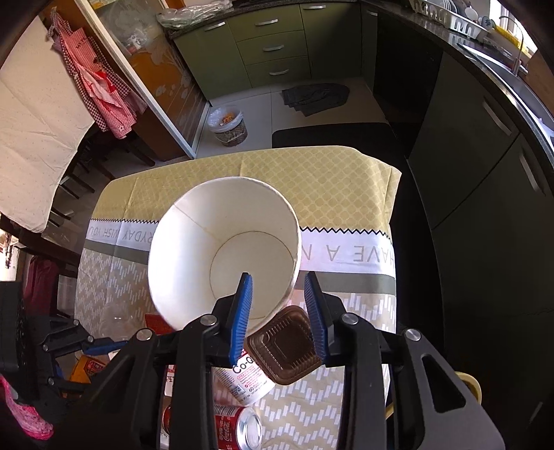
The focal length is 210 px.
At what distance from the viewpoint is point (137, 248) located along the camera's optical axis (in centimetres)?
30.4

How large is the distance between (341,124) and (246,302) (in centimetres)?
139.8

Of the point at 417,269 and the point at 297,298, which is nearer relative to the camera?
the point at 297,298

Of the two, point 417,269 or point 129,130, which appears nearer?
point 417,269

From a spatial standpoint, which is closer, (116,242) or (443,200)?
(116,242)

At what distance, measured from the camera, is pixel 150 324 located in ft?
0.64

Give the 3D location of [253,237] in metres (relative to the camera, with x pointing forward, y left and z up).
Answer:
(0.228, 0.024, -0.010)

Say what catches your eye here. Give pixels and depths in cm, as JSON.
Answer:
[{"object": "noodle cup", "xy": [224, 256], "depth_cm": 21.9}]

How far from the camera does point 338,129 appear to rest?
1.20 metres

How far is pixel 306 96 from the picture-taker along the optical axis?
1.39 meters

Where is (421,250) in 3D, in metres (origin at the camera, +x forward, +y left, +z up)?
(0.792, -0.655, -0.098)

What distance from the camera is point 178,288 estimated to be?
17.9 centimetres

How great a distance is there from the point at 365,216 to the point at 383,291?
0.09 metres

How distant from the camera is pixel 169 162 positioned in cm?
141.5

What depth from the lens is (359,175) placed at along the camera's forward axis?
10.50 inches

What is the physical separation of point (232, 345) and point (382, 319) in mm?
196

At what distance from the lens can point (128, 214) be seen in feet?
1.11

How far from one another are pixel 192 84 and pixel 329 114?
3.515 feet
